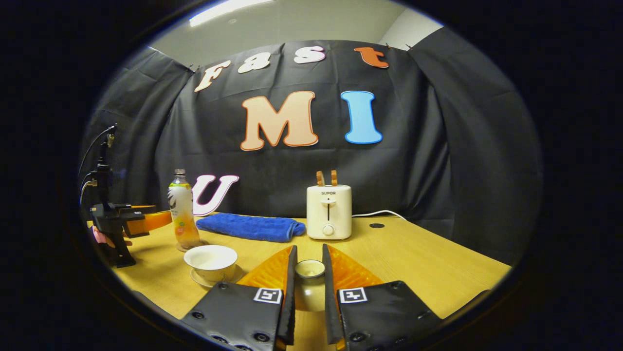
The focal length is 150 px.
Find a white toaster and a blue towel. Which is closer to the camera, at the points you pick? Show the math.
White toaster: pixel (329, 199), depth ≈ 42.4 cm
Blue towel: pixel (256, 228), depth ≈ 46.8 cm
Comparison: 42.4 < 46.8
Closer to the camera: white toaster
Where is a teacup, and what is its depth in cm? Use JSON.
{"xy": [212, 259], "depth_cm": 19.3}
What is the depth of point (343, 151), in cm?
70.6
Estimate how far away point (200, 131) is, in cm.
82.3
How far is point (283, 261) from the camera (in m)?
0.108
